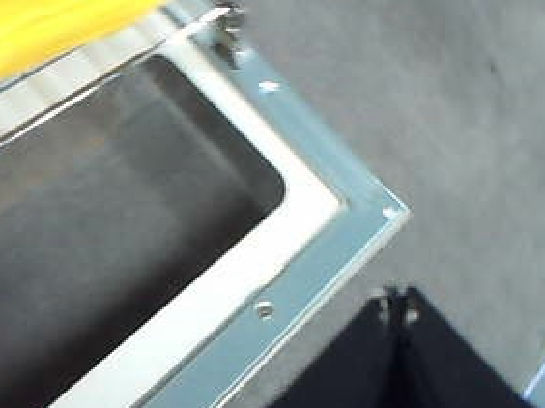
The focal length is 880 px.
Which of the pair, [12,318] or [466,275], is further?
[466,275]

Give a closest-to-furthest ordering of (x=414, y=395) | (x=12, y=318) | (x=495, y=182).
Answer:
(x=414, y=395) < (x=12, y=318) < (x=495, y=182)

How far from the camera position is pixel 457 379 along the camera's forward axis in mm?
98

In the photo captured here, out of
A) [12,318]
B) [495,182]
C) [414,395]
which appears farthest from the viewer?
[495,182]

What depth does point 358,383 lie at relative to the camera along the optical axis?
0.10 m

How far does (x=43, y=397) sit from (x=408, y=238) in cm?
18.0

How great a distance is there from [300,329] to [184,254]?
59 millimetres

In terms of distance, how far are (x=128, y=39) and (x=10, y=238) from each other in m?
0.11

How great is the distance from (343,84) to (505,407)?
1.217 ft

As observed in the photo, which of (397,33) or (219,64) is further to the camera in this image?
(397,33)

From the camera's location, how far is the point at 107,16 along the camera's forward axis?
12.95 inches

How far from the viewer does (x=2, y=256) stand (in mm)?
358

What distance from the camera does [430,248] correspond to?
17.03 inches

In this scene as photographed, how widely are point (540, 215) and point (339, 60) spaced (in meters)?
0.14

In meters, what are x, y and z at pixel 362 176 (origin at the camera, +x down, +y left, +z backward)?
(-0.013, -0.044, -0.428)

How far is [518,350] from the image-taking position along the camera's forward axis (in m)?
0.43

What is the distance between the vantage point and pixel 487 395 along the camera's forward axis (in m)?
0.09

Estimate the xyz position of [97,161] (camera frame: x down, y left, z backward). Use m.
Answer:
(-0.018, 0.073, -0.385)

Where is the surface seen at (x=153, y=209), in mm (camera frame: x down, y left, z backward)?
(2, 50, -385)

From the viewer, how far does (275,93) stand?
0.43 metres

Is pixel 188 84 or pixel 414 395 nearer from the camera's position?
pixel 414 395

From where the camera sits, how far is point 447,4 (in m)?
0.50

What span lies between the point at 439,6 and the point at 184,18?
159 mm
